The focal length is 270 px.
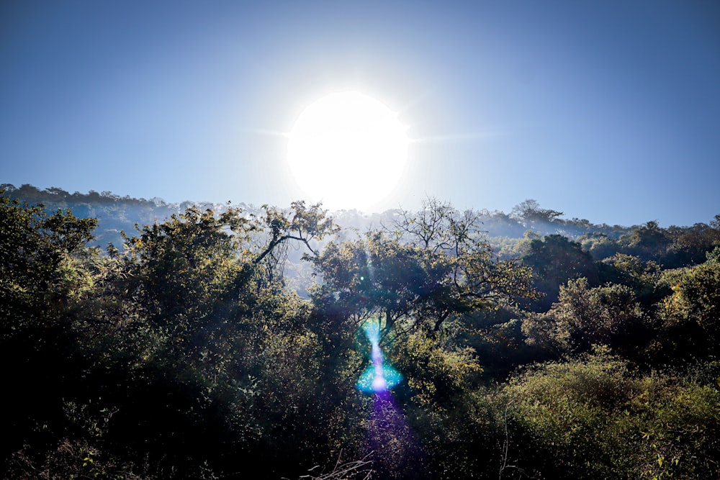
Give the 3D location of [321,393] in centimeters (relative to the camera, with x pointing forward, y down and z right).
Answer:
(891, 502, -126)

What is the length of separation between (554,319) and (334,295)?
58.1 ft

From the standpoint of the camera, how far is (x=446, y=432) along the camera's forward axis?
8320 mm

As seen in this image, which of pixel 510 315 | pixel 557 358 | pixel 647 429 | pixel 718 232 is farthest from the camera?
pixel 718 232

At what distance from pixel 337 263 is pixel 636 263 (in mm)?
33741

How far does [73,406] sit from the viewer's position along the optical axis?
18.6ft

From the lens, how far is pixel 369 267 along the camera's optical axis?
9953mm

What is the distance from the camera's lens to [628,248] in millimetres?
42969

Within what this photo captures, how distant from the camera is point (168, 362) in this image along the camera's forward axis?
286 inches

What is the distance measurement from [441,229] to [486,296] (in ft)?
10.6

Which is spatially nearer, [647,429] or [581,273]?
[647,429]

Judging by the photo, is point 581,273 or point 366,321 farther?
point 581,273

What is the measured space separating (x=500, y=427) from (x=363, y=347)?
472 centimetres

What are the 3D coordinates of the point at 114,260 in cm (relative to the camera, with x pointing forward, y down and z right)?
(1021, 76, -919)

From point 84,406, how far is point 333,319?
20.6 ft

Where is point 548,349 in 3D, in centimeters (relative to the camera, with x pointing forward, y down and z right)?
(1719, 691, 1189)

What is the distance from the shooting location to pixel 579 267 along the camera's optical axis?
27219 mm

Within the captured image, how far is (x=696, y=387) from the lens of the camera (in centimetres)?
902

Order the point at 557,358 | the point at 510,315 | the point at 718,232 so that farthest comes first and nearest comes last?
the point at 718,232
the point at 510,315
the point at 557,358

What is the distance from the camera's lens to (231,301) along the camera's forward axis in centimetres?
923

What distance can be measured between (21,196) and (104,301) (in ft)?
323

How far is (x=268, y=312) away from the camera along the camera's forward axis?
32.5 feet

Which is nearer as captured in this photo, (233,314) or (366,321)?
(233,314)
